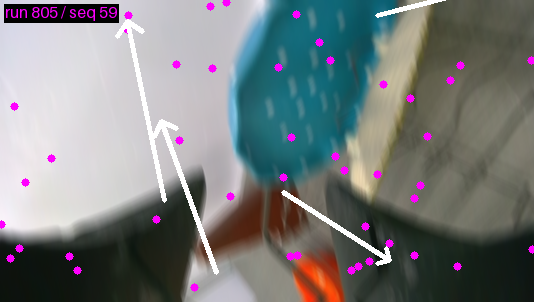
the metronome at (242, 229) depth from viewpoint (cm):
44.9
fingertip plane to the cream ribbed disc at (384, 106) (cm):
3.6
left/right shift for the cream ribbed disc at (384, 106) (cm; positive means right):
+6.9
